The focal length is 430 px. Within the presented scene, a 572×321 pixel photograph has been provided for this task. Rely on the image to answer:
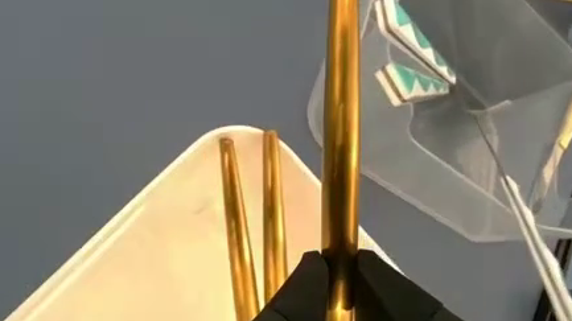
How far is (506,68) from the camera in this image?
335 millimetres

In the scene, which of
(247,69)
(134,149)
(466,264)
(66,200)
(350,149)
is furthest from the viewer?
(466,264)

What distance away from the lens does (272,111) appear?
0.256 metres

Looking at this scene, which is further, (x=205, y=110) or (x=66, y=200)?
(x=205, y=110)

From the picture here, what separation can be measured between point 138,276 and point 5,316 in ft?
0.165

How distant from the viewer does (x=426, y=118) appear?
0.330 metres

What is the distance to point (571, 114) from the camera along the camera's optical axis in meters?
0.318

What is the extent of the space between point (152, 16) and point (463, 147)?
0.249m

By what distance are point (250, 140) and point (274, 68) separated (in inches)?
5.15

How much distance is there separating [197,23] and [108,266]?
0.140 metres

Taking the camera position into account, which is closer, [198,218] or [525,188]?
[198,218]

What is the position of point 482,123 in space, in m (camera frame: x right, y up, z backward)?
(0.169, 0.031, -0.365)

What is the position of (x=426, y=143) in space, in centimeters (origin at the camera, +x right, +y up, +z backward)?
(10.5, 1.3, -32.1)

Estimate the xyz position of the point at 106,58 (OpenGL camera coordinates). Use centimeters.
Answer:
(-8.7, 4.9, -21.2)

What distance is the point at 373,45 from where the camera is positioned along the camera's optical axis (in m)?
0.203

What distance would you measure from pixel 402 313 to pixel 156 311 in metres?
0.147

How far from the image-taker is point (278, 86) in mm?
264

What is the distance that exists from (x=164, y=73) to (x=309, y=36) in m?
0.109

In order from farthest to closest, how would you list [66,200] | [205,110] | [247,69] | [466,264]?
[466,264] → [247,69] → [205,110] → [66,200]

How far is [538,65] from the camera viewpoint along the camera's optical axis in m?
0.325

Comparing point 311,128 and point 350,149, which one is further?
point 311,128

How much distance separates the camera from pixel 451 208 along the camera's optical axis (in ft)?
0.918

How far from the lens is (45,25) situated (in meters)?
0.202
